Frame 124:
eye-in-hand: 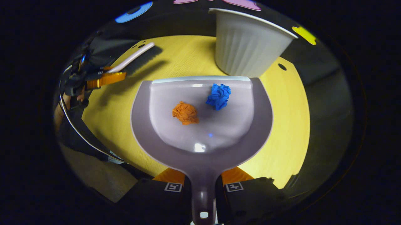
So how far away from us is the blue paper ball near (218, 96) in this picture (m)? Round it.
0.15 m
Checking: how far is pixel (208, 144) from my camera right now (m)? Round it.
0.14 m
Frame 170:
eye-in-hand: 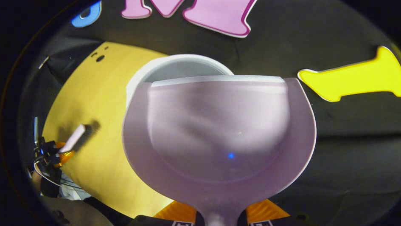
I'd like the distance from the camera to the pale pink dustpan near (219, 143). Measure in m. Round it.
0.14 m
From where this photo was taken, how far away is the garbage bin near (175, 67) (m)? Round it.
0.30 m
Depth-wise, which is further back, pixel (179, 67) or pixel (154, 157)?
Pixel (179, 67)
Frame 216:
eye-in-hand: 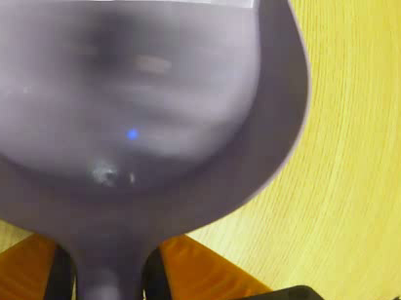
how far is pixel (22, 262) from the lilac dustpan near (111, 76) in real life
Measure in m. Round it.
0.11 m
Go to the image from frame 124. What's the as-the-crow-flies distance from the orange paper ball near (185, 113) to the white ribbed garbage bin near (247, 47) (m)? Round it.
0.19 m
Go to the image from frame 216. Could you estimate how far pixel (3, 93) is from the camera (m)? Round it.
0.13 m
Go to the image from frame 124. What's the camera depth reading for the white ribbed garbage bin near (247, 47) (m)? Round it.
0.13 m
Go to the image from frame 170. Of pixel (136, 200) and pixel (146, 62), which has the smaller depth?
Pixel (136, 200)
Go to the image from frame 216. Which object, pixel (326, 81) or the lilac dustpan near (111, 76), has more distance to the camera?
Pixel (326, 81)
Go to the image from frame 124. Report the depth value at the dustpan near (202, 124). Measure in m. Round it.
0.15 m
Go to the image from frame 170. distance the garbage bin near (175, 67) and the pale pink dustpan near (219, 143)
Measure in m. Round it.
0.24 m
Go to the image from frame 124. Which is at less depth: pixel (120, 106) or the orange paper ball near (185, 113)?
The orange paper ball near (185, 113)
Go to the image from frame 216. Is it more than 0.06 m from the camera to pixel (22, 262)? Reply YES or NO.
YES
